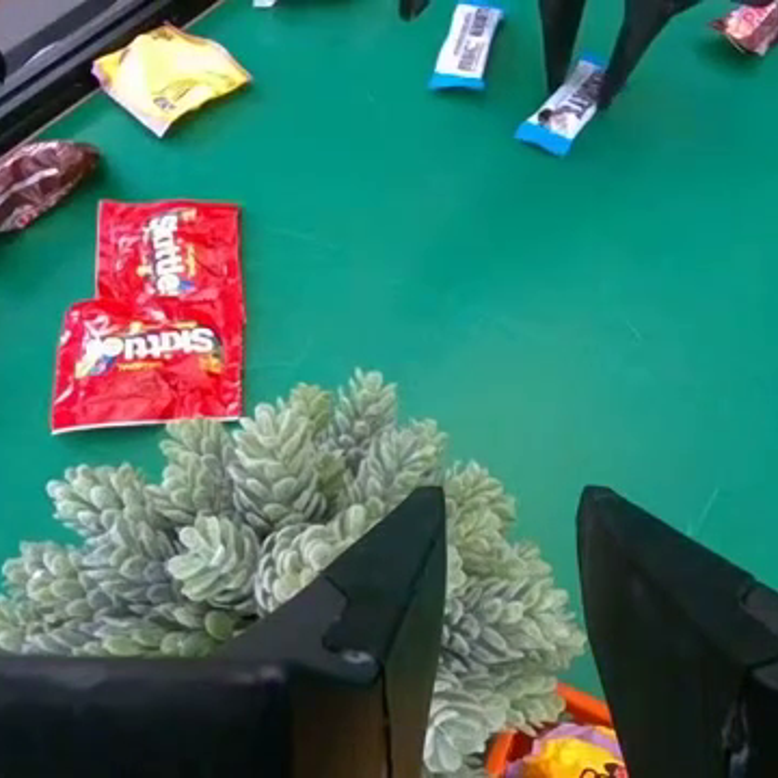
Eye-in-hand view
The yellow packet at pixel 171,72 lies at a distance from the red candy packet at pixel 148,364 of about 20.4 centimetres.
From where the picture was taken, the red candy packet at pixel 148,364 is about 31.8 centimetres away.
A gripper closing on the red candy packet at pixel 148,364 needs an opening of about 8.1 centimetres.
